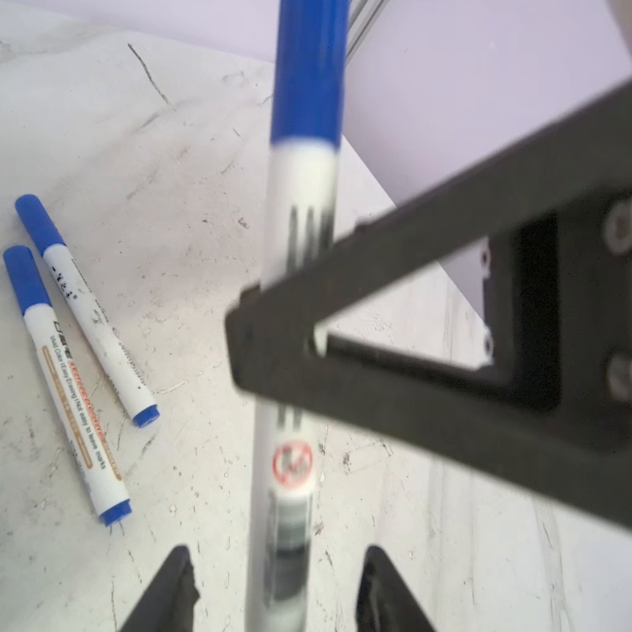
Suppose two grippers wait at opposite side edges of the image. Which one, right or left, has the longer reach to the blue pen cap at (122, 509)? right
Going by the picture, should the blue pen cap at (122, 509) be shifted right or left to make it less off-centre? right
